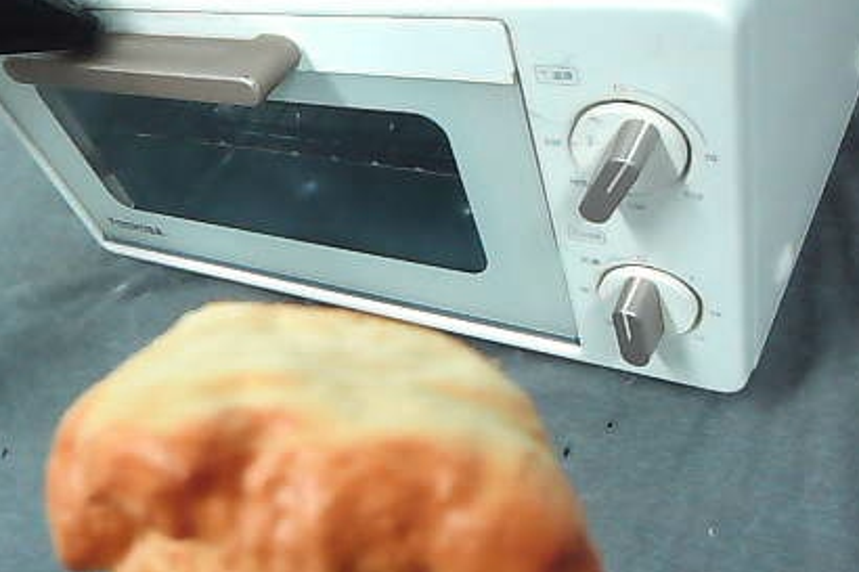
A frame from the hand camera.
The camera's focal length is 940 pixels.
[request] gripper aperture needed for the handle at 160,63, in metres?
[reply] 0.024m
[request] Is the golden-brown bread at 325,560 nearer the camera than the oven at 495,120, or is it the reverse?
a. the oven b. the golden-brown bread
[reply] b
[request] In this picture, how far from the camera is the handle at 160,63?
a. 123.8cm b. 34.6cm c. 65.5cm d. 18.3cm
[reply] b
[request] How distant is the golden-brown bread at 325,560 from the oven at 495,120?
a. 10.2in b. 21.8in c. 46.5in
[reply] a
